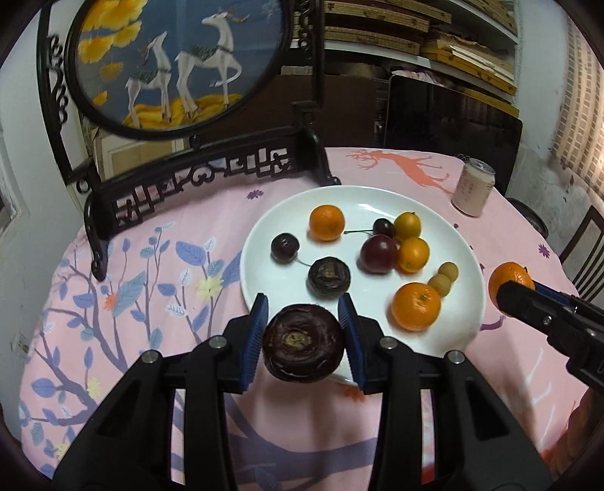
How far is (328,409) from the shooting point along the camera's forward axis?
0.466 ft

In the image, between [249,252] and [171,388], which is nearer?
[171,388]

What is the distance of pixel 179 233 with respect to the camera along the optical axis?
27.7 centimetres

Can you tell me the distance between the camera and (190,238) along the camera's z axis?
273 millimetres

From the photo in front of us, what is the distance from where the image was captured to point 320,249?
26.1 cm

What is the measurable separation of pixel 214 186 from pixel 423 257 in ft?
1.06

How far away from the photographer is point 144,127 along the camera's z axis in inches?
8.46

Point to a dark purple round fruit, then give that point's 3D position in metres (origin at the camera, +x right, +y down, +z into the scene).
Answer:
[303,348], at (0.001, 0.046, 0.091)

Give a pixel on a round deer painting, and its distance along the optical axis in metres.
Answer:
(177, 60), 0.188 metres

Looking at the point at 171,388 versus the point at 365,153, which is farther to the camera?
the point at 365,153

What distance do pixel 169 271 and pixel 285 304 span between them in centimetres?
14.0

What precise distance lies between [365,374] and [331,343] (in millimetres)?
28

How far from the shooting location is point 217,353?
7.0 cm

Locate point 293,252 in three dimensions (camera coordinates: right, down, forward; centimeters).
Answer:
(-0.9, 1.3, 23.4)

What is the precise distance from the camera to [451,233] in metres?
0.25

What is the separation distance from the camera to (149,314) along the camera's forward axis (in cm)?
19.4

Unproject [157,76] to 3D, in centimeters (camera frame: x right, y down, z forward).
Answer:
(-17.3, -19.6, 18.6)

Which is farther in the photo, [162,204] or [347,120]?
[347,120]

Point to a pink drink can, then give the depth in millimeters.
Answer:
(474, 192), 302 millimeters

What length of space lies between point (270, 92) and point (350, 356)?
1.05m

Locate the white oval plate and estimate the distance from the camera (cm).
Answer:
[264,242], 24.4 cm
